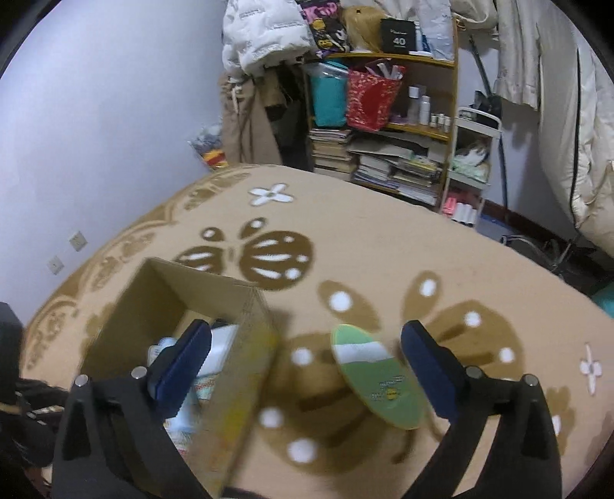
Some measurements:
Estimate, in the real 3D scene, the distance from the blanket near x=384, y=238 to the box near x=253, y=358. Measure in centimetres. 26.2
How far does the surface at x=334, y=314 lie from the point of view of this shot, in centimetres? 27.3
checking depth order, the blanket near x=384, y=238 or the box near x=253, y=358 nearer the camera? box
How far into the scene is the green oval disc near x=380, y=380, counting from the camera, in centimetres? 20.8
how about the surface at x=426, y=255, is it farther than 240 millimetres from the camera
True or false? true
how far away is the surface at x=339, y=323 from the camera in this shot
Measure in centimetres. 26.5
